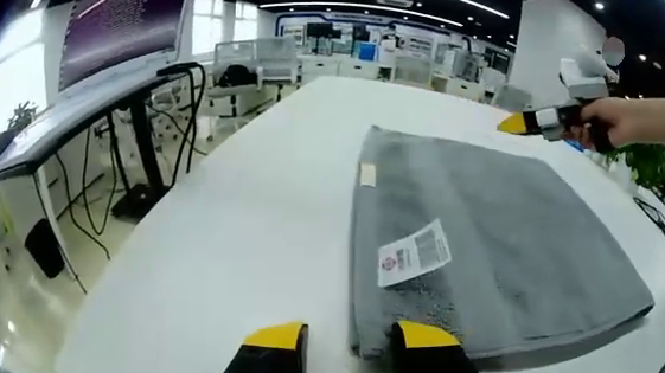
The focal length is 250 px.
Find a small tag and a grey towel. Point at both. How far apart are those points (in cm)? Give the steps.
Small tag: pixel (414, 256), depth ≈ 15.3 cm
Grey towel: pixel (538, 276), depth ≈ 16.8 cm
Offset across the image ≈ 11.9 cm
Depth offset = 16.8 − 15.3 = 1.5 cm
Total distance = √(offset across the image² + depth offset²) = √(11.9² + 1.5²) = 12.0 cm
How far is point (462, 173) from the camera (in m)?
0.303
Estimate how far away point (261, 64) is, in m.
2.337
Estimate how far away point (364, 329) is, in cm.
11.9
